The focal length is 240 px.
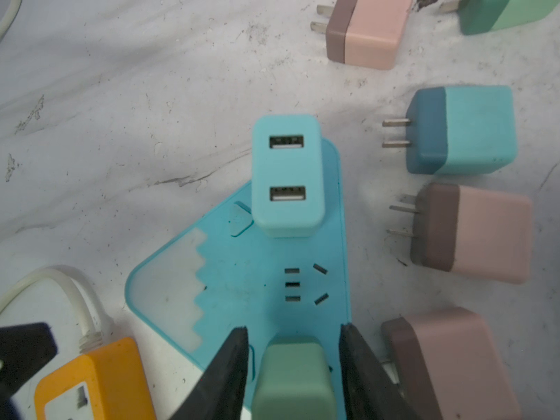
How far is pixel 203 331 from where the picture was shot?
0.119 m

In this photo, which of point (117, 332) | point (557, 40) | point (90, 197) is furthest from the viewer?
point (90, 197)

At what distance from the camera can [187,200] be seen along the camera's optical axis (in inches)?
7.37

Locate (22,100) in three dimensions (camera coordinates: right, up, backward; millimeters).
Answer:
(-276, 111, -265)

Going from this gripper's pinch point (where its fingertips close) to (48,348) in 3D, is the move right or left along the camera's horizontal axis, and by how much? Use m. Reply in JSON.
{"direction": "left", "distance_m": 0.100}

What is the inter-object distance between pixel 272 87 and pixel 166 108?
96mm

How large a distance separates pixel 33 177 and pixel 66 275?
105 mm

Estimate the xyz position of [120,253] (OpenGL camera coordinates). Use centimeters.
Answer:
(-12.7, -3.2, -19.7)

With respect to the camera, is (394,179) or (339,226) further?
(394,179)

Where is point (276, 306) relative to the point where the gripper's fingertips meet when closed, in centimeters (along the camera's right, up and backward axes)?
(-0.5, 0.5, -1.9)

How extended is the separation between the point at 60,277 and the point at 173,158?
13.5 centimetres

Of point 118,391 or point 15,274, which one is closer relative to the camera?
point 118,391

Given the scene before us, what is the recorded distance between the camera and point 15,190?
24.5cm

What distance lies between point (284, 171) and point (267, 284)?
0.194ft

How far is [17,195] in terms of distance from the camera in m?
0.243

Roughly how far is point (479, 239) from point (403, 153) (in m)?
0.064

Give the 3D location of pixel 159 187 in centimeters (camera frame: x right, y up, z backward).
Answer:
(-9.7, 1.8, -19.7)

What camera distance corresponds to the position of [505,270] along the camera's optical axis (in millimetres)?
104

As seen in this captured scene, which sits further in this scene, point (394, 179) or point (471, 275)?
point (394, 179)

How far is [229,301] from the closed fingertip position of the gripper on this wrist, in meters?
0.038

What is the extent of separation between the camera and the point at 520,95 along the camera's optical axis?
0.133 meters

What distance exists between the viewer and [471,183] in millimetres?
134

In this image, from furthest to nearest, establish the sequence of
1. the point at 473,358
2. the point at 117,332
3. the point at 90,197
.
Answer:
the point at 90,197 > the point at 117,332 > the point at 473,358

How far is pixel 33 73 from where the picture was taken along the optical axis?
26.8 cm

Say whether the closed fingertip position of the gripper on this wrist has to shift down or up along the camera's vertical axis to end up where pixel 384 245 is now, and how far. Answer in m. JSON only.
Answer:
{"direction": "up", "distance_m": 0.028}

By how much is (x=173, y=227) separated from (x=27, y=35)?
1.001 ft

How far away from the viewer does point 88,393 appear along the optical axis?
149 mm
